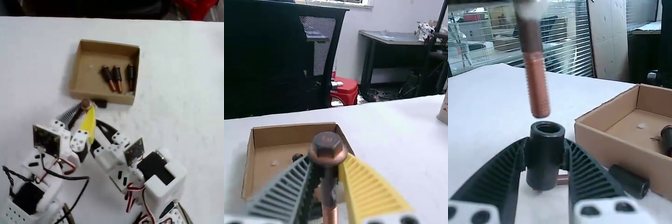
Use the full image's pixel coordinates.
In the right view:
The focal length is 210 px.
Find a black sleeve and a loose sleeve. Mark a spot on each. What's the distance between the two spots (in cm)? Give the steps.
Black sleeve: at (544, 151), depth: about 11.7 cm
Loose sleeve: at (629, 181), depth: about 20.4 cm
Difference across the image: about 9.0 cm
Depth difference = 20.4 - 11.7 = 8.7 cm
Distance = sqrt(difference across the image^2 + depth difference^2) = sqrt(9.0^2 + 8.7^2) = 12.5 cm
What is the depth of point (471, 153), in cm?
29.8
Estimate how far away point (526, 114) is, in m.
0.402
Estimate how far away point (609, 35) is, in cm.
168.0
